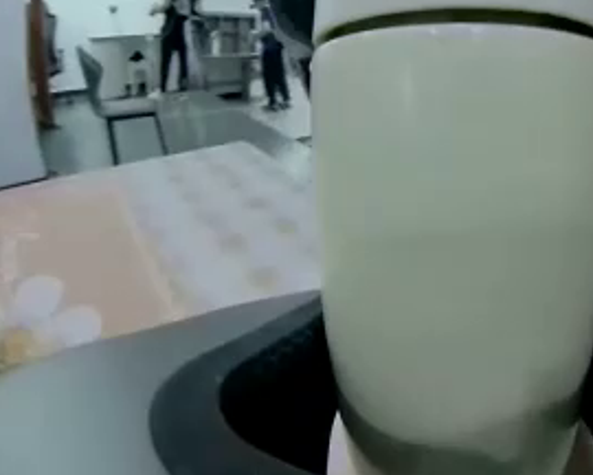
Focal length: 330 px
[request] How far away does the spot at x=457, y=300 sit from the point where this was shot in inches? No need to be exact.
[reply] I'd estimate 4 inches.
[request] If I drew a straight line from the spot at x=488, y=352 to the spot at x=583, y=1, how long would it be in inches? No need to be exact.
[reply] Around 5 inches, point to point.
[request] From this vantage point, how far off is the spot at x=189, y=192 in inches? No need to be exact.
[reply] Maybe 22 inches.
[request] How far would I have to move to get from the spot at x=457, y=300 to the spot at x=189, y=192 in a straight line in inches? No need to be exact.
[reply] My estimate is 20 inches.
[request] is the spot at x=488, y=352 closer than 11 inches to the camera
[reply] yes
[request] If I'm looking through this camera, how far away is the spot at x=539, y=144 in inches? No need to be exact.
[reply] Around 3 inches.
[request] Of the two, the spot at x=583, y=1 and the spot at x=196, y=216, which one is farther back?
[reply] The spot at x=196, y=216 is further away.
